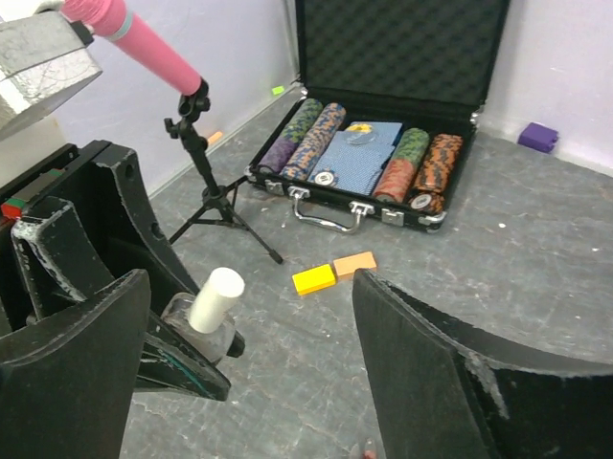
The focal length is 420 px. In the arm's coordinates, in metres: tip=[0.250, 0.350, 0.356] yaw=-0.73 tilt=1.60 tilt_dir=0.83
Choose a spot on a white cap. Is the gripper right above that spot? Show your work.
White cap: pixel (222, 291)
Going straight down, the gripper lands: below the image
Gap right in the image ≈ -0.017 m
Gap up in the image ≈ 0.008 m
Image right, in the arm's axes = (cos(yaw), sin(yaw)) = (cos(-0.73), sin(-0.73)) = (0.745, -0.667)
Image up, in the arm's axes = (-sin(yaw), cos(yaw)) = (0.667, 0.745)
Move = gap right × image right + gap up × image up = -0.017 × (0.745, -0.667) + 0.008 × (0.667, 0.745) = (-0.007, 0.017) m
Target = tip + move = (0.250, 0.350) + (-0.007, 0.017) = (0.243, 0.367) m
Length of the move = √((-0.007)² + 0.017²) = 0.018 m
Lined up (within 0.02 m)? 0.018 < 0.02, so yes
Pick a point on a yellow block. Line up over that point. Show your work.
Yellow block: pixel (315, 279)
Going straight down, the gripper lands: below the image
Gap right in the image ≈ 0.003 m
Gap up in the image ≈ 0.215 m
Image right, in the arm's axes = (cos(yaw), sin(yaw)) = (cos(-0.73), sin(-0.73)) = (0.745, -0.667)
Image up, in the arm's axes = (-sin(yaw), cos(yaw)) = (0.667, 0.745)
Move = gap right × image right + gap up × image up = 0.003 × (0.745, -0.667) + 0.215 × (0.667, 0.745) = (0.146, 0.158) m
Target = tip + move = (0.250, 0.350) + (0.146, 0.158) = (0.396, 0.508) m
Length of the move = √(0.146² + 0.158²) = 0.215 m
Lined up to begin with (within 0.02 m)? 0.215 ≥ 0.02, so no
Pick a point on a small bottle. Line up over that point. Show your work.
Small bottle: pixel (196, 316)
Going straight down, the gripper lands: below the image
Gap right in the image ≈ -0.034 m
Gap up in the image ≈ 0.008 m
Image right, in the arm's axes = (cos(yaw), sin(yaw)) = (cos(-0.73), sin(-0.73)) = (0.745, -0.667)
Image up, in the arm's axes = (-sin(yaw), cos(yaw)) = (0.667, 0.745)
Move = gap right × image right + gap up × image up = -0.034 × (0.745, -0.667) + 0.008 × (0.667, 0.745) = (-0.020, 0.029) m
Target = tip + move = (0.250, 0.350) + (-0.020, 0.029) = (0.230, 0.379) m
Length of the move = √((-0.020)² + 0.029²) = 0.035 m
Lined up to begin with (within 0.02 m)? 0.035 ≥ 0.02, so no
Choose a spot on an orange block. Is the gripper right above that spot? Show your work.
Orange block: pixel (366, 258)
Going straight down, the gripper lands: below the image
Gap right in the image ≈ 0.070 m
Gap up in the image ≈ 0.236 m
Image right, in the arm's axes = (cos(yaw), sin(yaw)) = (cos(-0.73), sin(-0.73)) = (0.745, -0.667)
Image up, in the arm's axes = (-sin(yaw), cos(yaw)) = (0.667, 0.745)
Move = gap right × image right + gap up × image up = 0.070 × (0.745, -0.667) + 0.236 × (0.667, 0.745) = (0.210, 0.129) m
Target = tip + move = (0.250, 0.350) + (0.210, 0.129) = (0.460, 0.479) m
Length of the move = √(0.210² + 0.129²) = 0.246 m
Lined up (within 0.02 m)? 0.246 ≥ 0.02, so no
